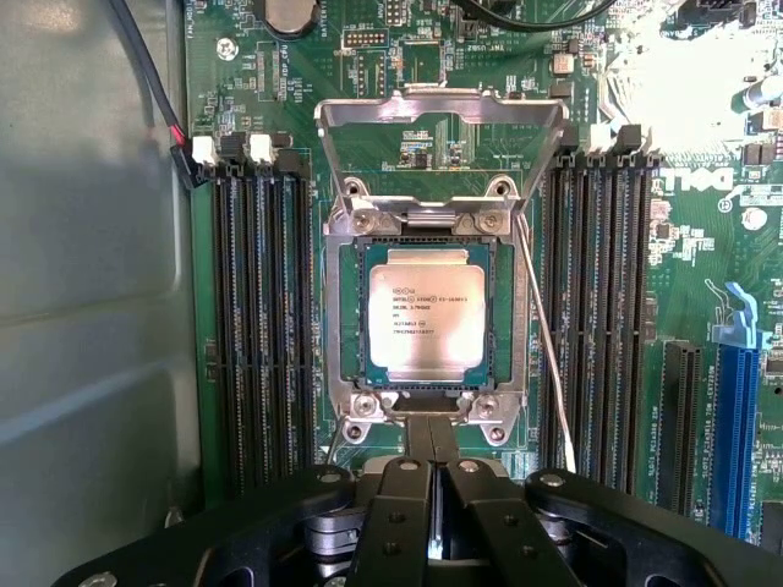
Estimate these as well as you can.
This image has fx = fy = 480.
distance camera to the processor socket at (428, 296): 17.9 cm
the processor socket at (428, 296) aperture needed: 4.4 cm
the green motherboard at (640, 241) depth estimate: 17.8 cm
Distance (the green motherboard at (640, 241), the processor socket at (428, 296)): 8.1 cm
